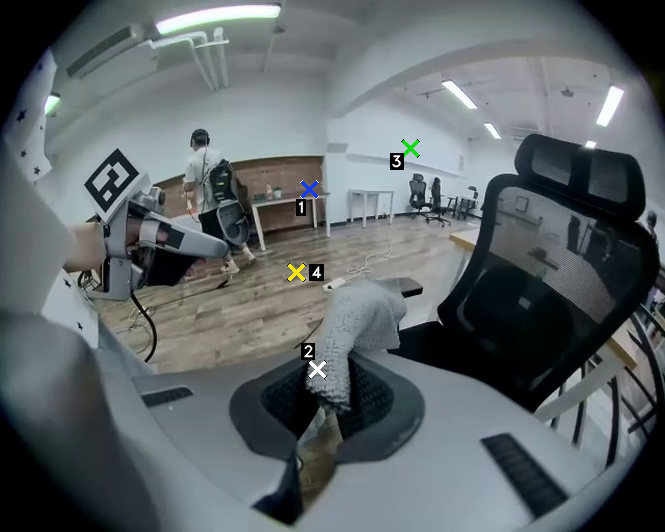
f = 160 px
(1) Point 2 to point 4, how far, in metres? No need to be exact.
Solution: Roughly 1.7m.
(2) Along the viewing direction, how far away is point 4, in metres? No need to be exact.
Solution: 1.7m, roughly.
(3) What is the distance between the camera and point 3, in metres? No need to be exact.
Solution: I'd say 3.1m.
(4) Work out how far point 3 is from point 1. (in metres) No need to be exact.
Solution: Just about 2.8m.
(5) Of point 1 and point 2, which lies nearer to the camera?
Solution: Point 2 is closer.
